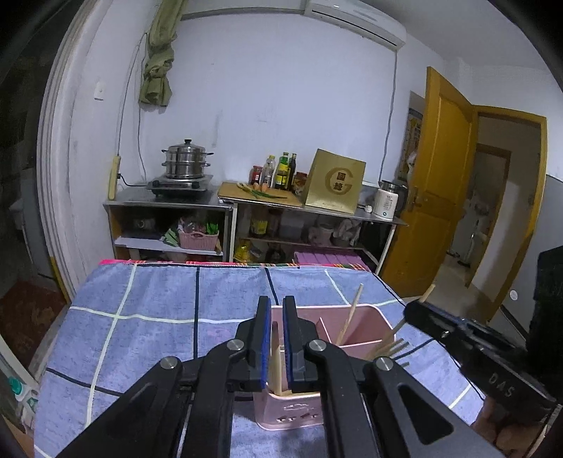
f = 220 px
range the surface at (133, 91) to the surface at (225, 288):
133.8 centimetres
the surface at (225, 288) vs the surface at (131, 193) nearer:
the surface at (225, 288)
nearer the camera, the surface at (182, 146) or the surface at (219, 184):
the surface at (182, 146)
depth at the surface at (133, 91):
82.6 centimetres
